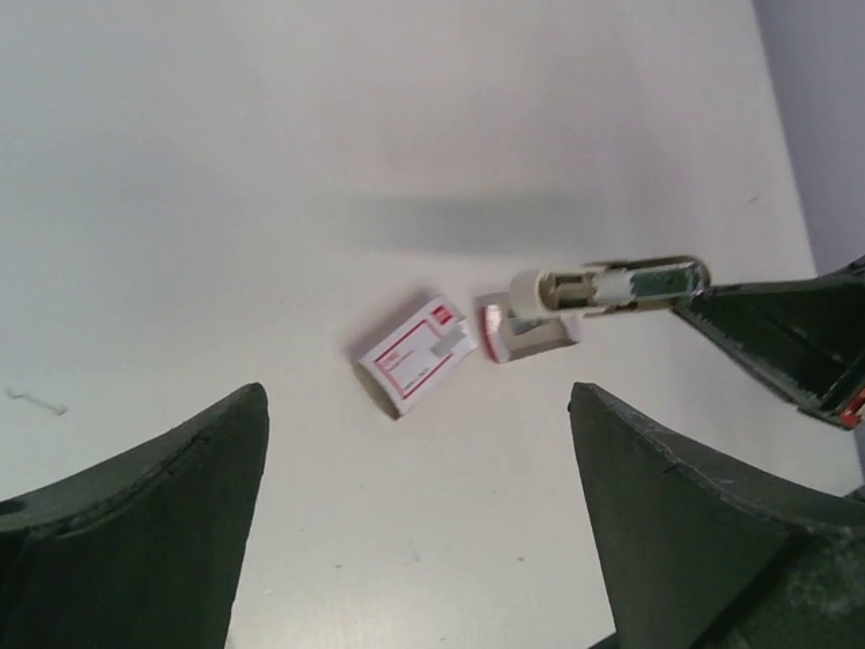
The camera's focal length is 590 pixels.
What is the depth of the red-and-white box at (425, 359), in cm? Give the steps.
Real span ~ 3.8 cm
Opposite edges: (398, 326), (442, 379)
Apparent span = sqrt((442 - 398)**2 + (379 - 326)**2) = 69 px
Distance = focal length * real span / apparent span = 590 * 3.8 / 69 = 32.5 cm
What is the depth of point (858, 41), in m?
0.66
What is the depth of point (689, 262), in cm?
29.2
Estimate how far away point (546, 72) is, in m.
0.45
